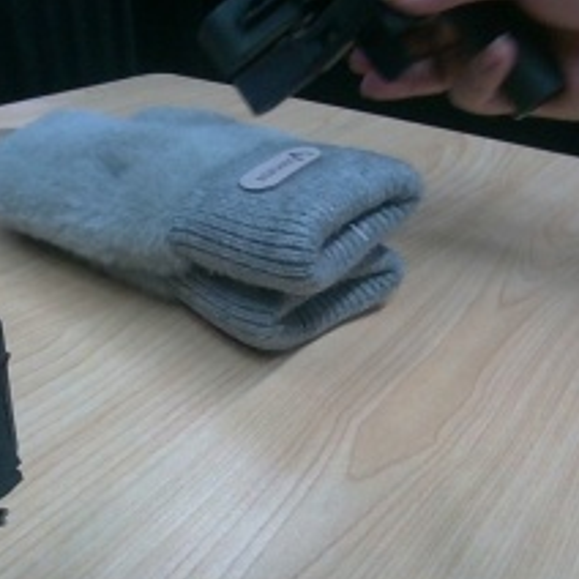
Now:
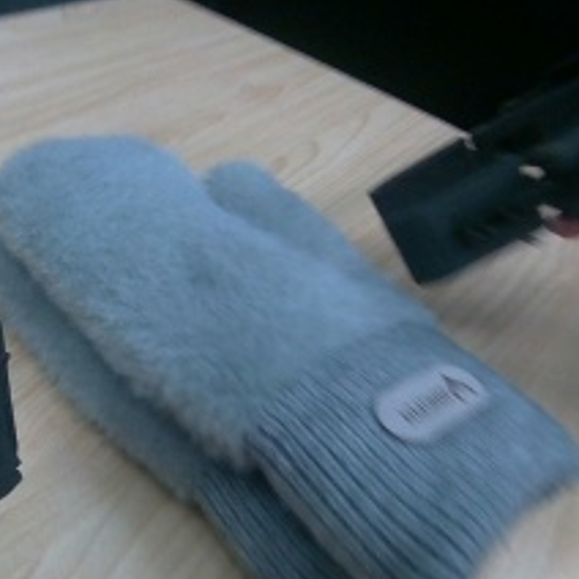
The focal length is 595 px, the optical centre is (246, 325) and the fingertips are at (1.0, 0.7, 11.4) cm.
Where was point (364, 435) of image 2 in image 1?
[235, 198]
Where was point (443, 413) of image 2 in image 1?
[287, 169]
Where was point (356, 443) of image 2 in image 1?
[230, 204]
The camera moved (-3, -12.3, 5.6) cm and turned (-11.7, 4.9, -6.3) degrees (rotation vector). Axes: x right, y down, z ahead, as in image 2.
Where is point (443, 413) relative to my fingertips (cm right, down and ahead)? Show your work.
In image 1: (287, 169)
Lens distortion: small
Without the rotation = (287, 169) rotated by (11.7, -4.9, 6.3) degrees = (262, 34)
Shift in y = 34 - 413 = -379 px
Pixels from centre = 34 - 325 = -291 px
Depth = (focal length * move down - pixels from centre * move ahead) / shift = (595 * (-12.3) - (-291) * 5.6) / (-379) = (-7318.5 - (-1629.6)) / (-379) = -5688.9 / (-379) = 15.0 cm
Right of the camera = (x - centre x) * depth / focal length = (443 - 246) * 15.0 / 595 = 5.0 cm
Down from the camera = (y - centre y) * depth / focal length = (413 - 325) * 15.0 / 595 = 2.2 cm
From the fingertips = (right, down, depth) - fingertips = (5.0, 2.2, 15.0) - (1.0, 0.7, 11.4) = (4.0, 1.5, 3.6) cm
Is that point where the fingertips would close? no
